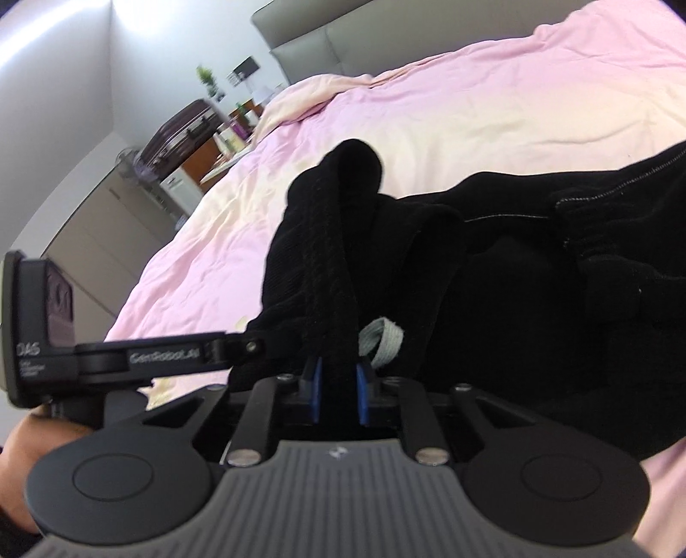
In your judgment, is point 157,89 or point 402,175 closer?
point 402,175

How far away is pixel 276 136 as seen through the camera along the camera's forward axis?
0.769 metres

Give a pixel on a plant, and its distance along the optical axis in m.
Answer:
(210,81), 1.474 m

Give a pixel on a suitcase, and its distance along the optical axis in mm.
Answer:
[180, 128], 1498 mm

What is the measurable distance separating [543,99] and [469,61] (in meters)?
0.273

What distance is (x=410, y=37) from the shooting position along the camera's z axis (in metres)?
0.714

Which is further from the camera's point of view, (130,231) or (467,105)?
(130,231)

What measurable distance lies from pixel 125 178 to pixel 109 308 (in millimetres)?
1161

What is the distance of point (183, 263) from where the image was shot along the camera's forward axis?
22.65 inches

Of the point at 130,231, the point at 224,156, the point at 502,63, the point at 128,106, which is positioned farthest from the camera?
the point at 130,231

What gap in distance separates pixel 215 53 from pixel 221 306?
5.371ft

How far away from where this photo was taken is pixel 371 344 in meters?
0.138

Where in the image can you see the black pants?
(335,257)

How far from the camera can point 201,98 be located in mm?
1605

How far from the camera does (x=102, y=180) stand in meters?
2.213

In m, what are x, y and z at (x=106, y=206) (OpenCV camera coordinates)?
(-2.091, -0.754, 2.275)

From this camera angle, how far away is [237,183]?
0.705 m

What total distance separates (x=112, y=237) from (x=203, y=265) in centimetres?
259.3

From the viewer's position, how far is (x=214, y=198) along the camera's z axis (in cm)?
69.4

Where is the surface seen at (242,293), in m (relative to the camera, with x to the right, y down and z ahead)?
(-0.125, 0.004, 0.406)
